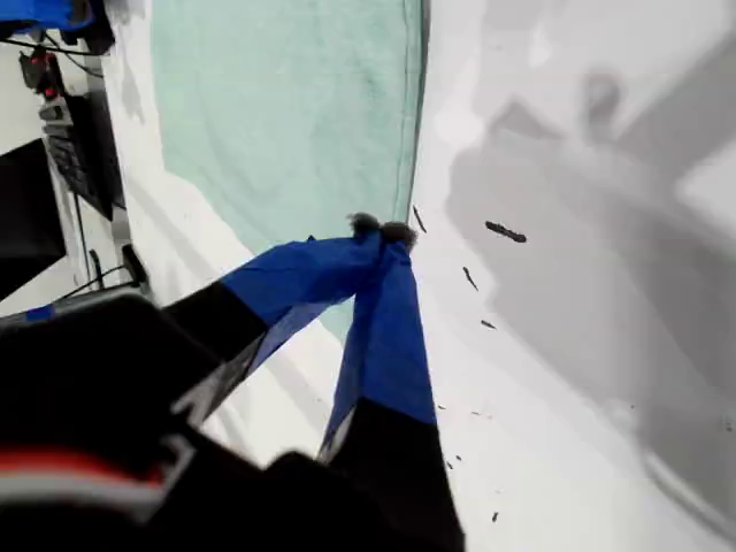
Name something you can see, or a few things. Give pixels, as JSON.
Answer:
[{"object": "t-shirt", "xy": [288, 116]}]

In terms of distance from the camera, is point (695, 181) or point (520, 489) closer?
point (695, 181)

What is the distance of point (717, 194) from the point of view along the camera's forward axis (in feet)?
0.42

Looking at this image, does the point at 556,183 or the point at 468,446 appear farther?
the point at 468,446

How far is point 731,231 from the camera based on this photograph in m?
0.13

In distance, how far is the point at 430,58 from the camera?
0.19m

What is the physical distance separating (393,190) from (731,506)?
0.495ft

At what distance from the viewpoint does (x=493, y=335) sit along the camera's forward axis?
0.20 meters

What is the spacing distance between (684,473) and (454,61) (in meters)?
0.14

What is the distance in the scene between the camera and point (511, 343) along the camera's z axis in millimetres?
196

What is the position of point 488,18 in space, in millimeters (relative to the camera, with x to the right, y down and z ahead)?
(37, -77, 170)

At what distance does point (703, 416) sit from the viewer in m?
0.15

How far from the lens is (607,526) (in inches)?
7.10

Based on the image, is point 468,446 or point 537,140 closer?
point 537,140

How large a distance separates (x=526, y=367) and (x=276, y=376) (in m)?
0.24

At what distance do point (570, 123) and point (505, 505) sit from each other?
0.476 ft

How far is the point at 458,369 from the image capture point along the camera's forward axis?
0.735ft

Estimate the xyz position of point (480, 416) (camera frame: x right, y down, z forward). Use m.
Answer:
(0.045, 0.055, 0.220)
